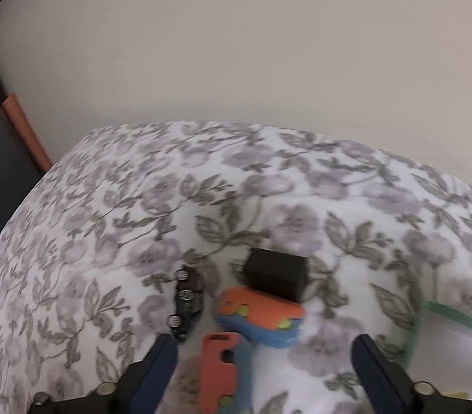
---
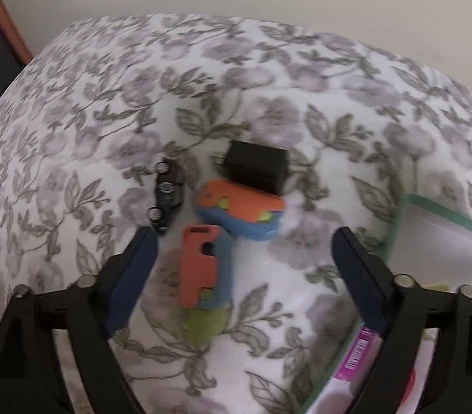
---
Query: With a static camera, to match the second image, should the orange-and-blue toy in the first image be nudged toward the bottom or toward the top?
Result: toward the top
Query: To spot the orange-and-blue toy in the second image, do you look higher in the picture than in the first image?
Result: yes
